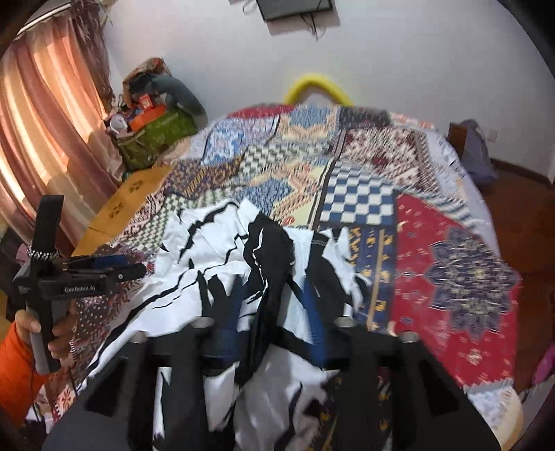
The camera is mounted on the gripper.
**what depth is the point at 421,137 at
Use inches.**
It's 14.7 inches away.

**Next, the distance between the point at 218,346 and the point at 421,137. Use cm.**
The distance is about 54.4 centimetres.

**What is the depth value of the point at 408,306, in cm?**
Estimated at 14.6 centimetres.

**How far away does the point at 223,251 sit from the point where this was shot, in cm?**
The point at 223,251 sits about 20.6 centimetres away.

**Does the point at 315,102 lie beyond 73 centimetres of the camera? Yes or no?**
yes

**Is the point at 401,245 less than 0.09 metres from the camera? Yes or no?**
no

